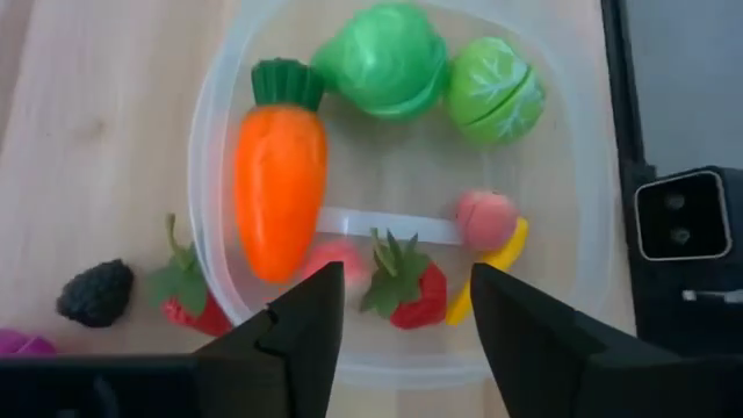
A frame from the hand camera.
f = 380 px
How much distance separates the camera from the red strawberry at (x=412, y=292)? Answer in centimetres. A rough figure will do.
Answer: 15 centimetres
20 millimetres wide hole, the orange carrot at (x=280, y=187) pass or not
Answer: no
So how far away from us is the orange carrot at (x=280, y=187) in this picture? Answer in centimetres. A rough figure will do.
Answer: 14 centimetres
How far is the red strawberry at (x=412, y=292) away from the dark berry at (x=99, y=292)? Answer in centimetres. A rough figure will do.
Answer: 12 centimetres
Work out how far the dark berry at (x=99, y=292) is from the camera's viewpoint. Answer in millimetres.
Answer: 144 millimetres
